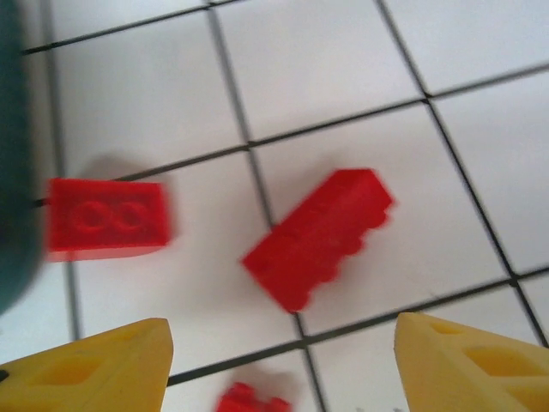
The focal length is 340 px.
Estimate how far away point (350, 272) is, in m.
0.157
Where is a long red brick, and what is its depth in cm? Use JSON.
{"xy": [319, 236], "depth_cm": 13.5}
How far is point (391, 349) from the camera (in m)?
0.147
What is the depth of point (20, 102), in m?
0.179
